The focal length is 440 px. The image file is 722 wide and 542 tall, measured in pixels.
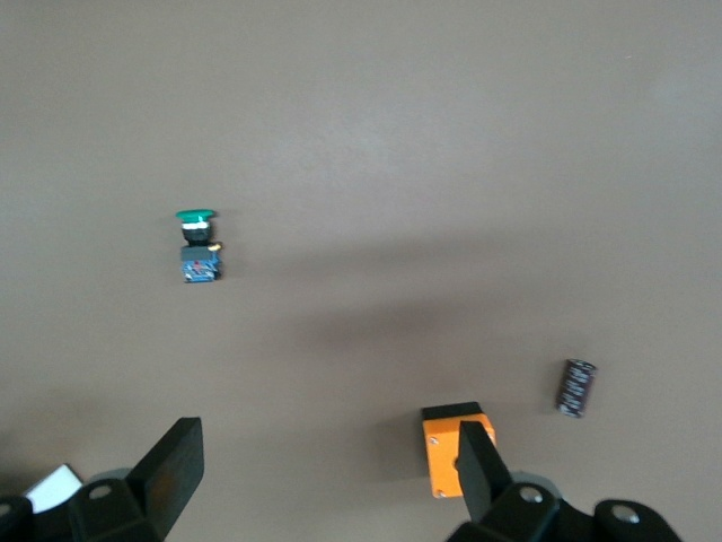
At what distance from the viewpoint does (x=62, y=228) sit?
1.639ft

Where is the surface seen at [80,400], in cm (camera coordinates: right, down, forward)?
(-35.3, 15.9, 53.9)

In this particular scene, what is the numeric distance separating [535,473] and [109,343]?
551 millimetres

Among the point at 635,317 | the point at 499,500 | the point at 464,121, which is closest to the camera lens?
the point at 499,500

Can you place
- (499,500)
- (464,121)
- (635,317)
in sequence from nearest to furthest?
(499,500)
(464,121)
(635,317)

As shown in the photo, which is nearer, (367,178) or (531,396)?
(367,178)

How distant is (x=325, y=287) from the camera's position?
507mm

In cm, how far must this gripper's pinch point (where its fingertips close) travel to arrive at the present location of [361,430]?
40.0

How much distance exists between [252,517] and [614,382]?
488 mm

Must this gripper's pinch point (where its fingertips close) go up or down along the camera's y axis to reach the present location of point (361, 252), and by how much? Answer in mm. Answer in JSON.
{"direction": "up", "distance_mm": 83}

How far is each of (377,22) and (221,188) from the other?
0.798 feet

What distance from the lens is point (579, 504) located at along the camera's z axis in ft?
1.823

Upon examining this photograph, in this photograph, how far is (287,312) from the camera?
0.513m

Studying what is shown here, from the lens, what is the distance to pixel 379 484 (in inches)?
21.80

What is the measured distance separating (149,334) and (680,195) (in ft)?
2.074

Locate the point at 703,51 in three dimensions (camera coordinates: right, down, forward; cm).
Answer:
(35.5, -23.1, 45.3)

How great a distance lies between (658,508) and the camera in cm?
55.5

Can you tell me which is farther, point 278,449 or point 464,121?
point 278,449

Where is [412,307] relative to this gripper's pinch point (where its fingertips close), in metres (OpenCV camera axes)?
(0.067, -0.019, 0.346)

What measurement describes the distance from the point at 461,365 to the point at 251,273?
27.2cm

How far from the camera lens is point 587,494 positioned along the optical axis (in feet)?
1.812

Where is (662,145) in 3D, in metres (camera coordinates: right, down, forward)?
(0.326, -0.139, 0.471)

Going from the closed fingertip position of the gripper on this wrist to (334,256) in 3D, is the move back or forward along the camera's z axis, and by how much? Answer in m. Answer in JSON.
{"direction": "forward", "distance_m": 0.336}

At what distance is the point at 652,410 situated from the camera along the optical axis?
20.85 inches

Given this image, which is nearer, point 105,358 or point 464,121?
point 464,121

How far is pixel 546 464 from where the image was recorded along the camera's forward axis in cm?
54.5

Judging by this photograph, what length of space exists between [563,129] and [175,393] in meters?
0.546
